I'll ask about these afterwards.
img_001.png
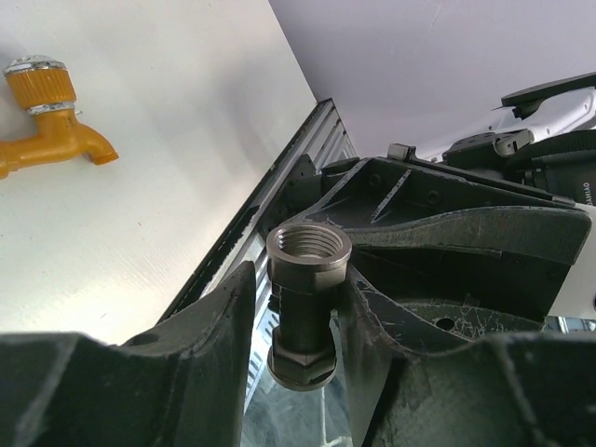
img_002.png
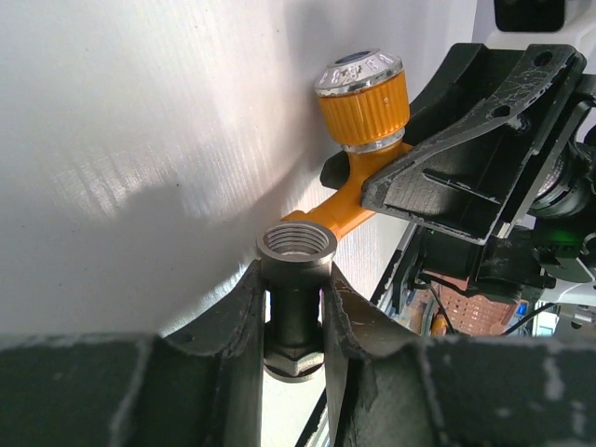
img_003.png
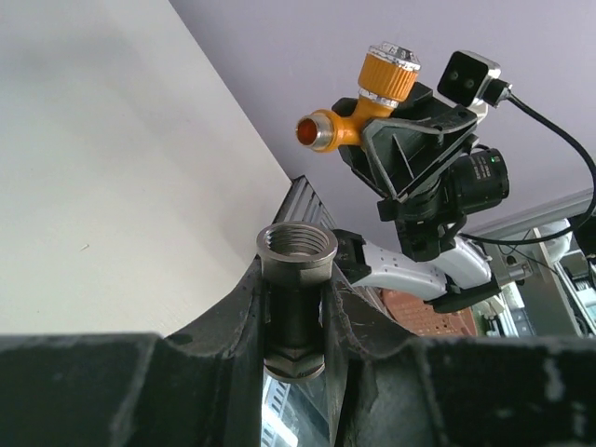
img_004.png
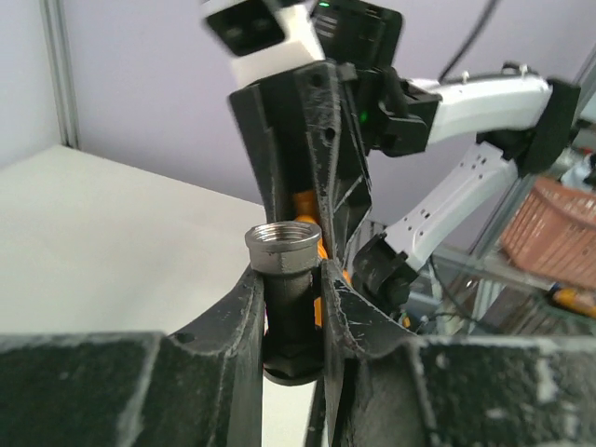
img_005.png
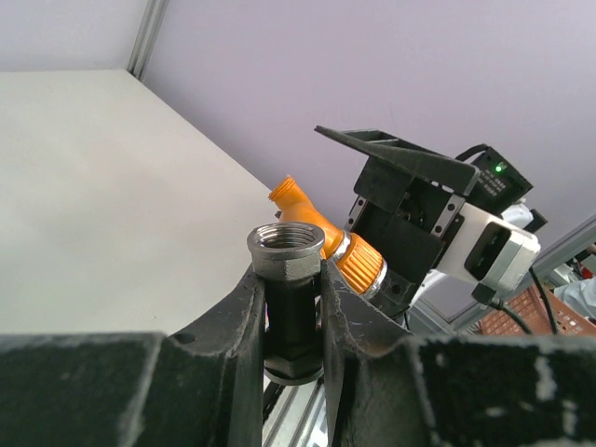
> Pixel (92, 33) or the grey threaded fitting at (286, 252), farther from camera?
pixel (92, 33)
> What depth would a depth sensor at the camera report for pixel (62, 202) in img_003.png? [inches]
13.4 in
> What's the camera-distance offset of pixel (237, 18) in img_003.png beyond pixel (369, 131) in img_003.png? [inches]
16.3 in
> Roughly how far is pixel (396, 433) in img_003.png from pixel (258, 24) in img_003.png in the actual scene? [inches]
29.3 in
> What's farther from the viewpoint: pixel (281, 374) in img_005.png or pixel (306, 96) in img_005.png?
pixel (306, 96) in img_005.png
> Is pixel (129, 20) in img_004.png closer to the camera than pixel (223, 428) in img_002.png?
no
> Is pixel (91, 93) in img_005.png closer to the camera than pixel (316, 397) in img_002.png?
no
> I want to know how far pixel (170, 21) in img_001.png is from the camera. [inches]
16.2 in
